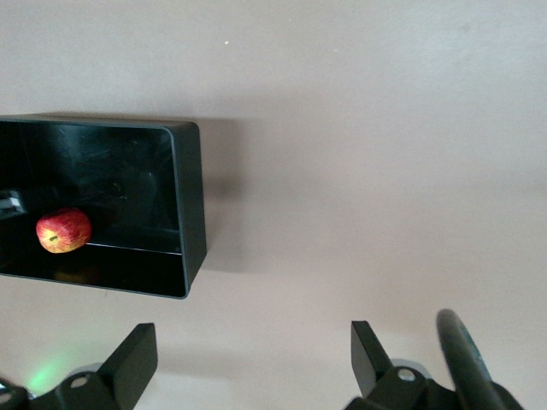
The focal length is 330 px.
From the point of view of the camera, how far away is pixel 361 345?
0.412ft

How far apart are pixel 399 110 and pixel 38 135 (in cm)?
53.4

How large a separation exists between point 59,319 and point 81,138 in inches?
15.78

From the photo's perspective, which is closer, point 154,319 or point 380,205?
point 380,205

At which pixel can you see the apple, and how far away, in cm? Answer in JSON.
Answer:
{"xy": [62, 231], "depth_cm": 49.3}

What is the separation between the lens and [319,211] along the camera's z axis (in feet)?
1.621

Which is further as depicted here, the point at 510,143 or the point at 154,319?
the point at 154,319

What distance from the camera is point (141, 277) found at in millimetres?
492

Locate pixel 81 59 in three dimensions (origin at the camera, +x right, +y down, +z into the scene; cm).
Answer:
(-27.6, -20.9, 46.5)

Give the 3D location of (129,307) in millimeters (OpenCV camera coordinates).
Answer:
(-277, 191, 624)

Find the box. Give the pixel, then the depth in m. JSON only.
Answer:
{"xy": [185, 205], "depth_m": 0.418}

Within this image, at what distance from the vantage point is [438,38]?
15.26 inches

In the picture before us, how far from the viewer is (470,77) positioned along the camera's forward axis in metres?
0.396

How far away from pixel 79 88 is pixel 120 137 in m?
0.092

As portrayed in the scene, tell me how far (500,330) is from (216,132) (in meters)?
0.533

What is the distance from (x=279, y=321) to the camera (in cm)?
58.2

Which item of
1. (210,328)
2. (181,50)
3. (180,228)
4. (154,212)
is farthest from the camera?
(210,328)

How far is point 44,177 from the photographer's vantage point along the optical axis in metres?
0.532

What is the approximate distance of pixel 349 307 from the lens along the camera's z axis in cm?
54.5
